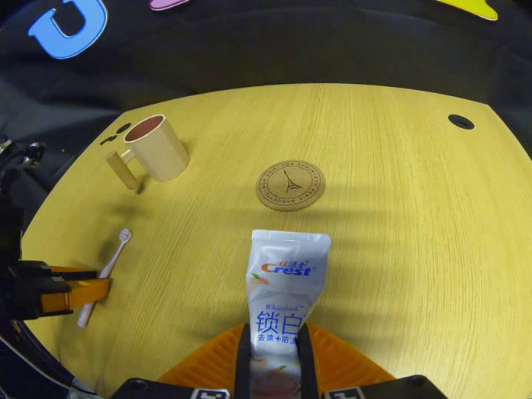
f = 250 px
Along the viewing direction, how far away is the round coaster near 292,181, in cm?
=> 33.3 cm
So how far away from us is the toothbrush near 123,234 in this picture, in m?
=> 0.323 m
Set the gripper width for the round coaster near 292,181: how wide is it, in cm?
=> 9.3 cm
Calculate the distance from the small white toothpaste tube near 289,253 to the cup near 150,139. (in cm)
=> 30.7 cm
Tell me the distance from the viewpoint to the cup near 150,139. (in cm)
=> 31.8 cm
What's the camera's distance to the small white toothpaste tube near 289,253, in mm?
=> 140 mm
